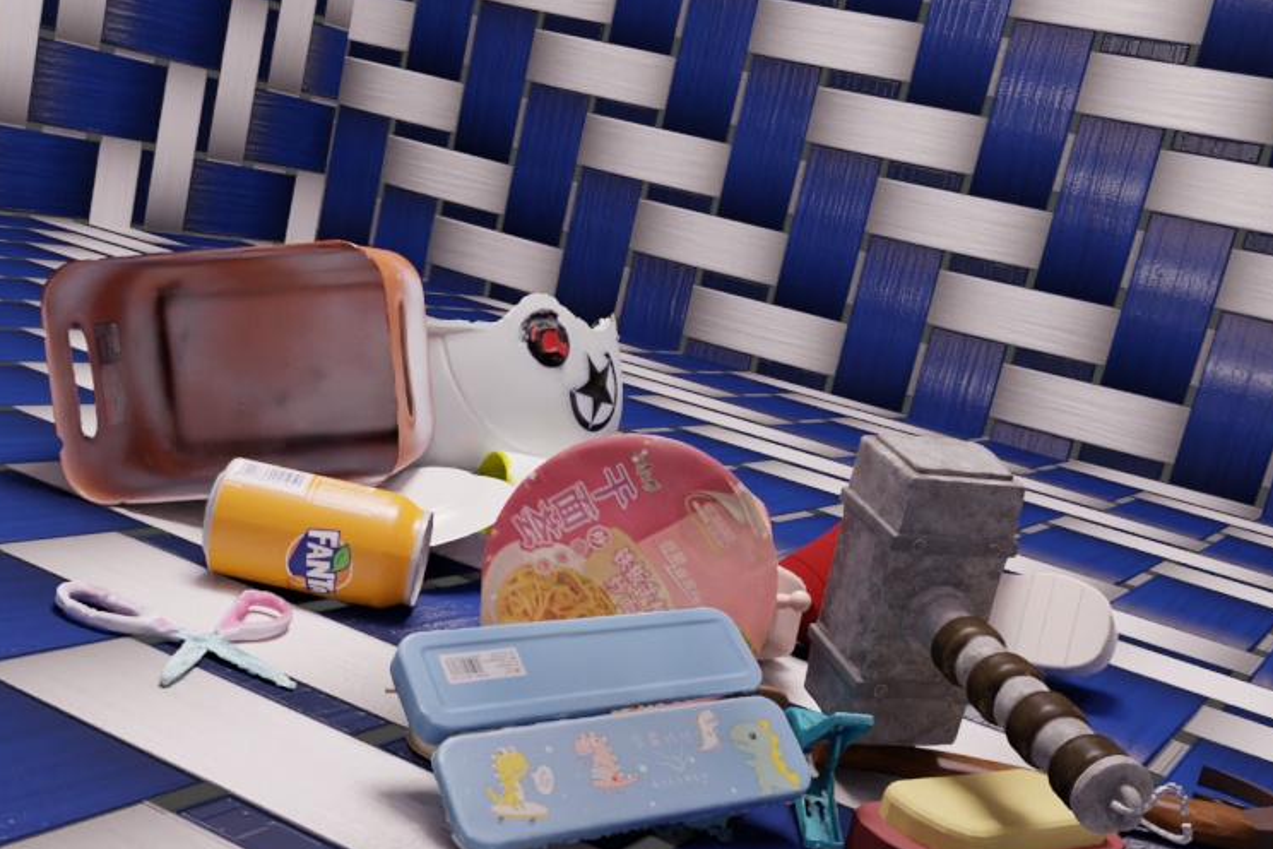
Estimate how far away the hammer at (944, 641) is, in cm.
82.9
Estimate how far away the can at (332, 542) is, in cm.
105.9
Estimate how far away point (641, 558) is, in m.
0.935
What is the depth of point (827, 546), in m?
1.176
